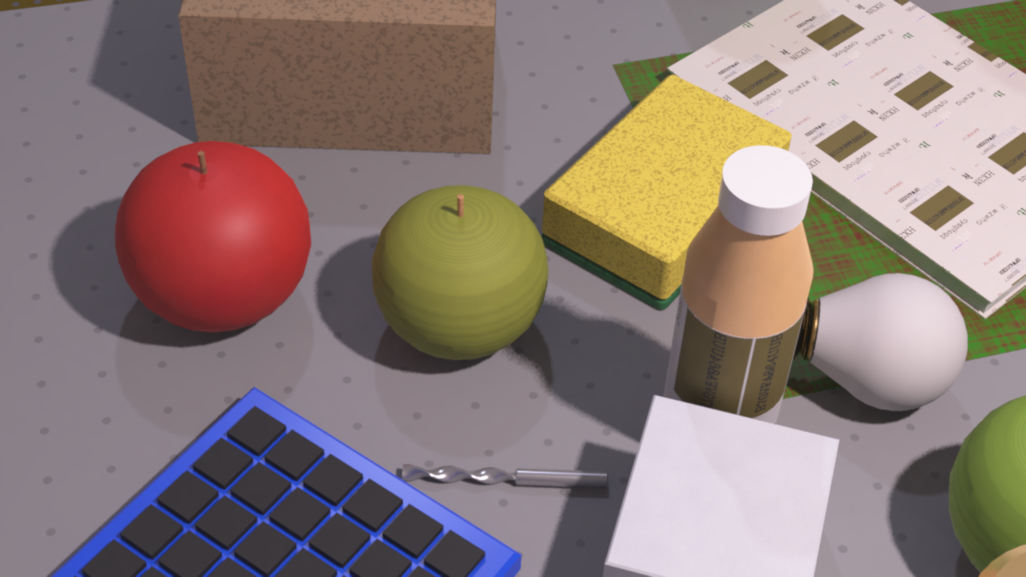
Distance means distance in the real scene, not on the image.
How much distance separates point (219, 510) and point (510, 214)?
6.30 inches

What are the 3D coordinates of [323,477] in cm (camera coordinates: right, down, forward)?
(-7.1, 7.1, 60.3)

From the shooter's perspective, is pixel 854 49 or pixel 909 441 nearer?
pixel 909 441

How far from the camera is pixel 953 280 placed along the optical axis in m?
0.693

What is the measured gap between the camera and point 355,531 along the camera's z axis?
0.587 metres

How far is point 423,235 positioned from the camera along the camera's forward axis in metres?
0.624

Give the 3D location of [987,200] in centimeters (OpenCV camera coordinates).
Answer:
(21.2, -3.9, 72.0)

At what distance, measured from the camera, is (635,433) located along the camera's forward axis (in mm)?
642

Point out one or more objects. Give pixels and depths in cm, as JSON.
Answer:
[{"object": "box", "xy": [342, 73], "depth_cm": 71.2}, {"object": "bulb", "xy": [886, 340], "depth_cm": 61.6}]

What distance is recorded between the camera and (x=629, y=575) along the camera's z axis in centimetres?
54.7

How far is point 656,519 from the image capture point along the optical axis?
557mm

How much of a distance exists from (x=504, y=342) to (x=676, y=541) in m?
0.126

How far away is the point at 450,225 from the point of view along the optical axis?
0.625 meters

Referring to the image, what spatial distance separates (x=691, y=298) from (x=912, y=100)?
0.249 meters

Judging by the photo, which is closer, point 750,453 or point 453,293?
point 750,453

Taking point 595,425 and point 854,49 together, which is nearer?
point 595,425

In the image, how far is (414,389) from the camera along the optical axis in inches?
25.73

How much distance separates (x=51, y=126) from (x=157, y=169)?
0.140 meters
